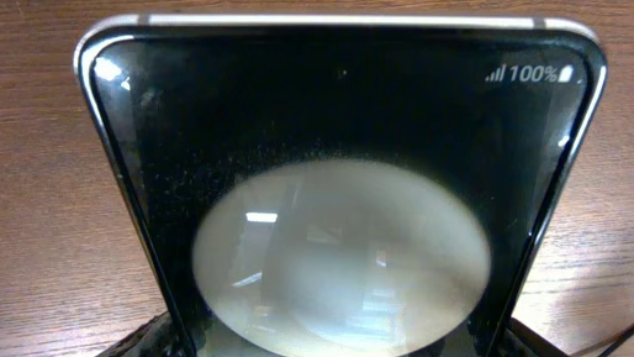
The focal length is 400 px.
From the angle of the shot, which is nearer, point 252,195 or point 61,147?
point 252,195

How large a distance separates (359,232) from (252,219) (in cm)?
1.9

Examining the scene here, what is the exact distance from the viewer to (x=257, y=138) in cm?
6.2

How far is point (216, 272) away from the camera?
77 millimetres

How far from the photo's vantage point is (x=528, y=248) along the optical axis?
0.070 metres

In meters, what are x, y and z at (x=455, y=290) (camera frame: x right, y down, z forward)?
(0.027, 0.022, 0.076)

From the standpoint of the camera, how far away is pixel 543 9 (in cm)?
24.6

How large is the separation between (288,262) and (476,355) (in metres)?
0.050

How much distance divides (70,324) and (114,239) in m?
0.074

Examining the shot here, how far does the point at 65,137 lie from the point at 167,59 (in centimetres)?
24.0

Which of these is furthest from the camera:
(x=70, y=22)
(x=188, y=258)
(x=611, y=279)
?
(x=611, y=279)

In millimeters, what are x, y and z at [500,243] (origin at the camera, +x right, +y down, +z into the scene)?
(33, 12, 69)

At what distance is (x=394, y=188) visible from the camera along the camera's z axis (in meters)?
0.065

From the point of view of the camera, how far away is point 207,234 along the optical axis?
0.236ft

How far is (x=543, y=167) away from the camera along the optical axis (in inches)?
2.39

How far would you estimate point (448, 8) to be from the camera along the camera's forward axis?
0.801 feet

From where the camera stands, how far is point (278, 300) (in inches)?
3.12

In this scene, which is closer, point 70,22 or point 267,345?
point 267,345

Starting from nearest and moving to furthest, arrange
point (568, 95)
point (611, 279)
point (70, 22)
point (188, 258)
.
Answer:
point (568, 95)
point (188, 258)
point (70, 22)
point (611, 279)

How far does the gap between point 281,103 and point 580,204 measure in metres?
0.297

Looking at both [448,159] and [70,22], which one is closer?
[448,159]

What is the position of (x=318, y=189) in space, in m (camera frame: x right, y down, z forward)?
(0.000, 0.002, 0.066)
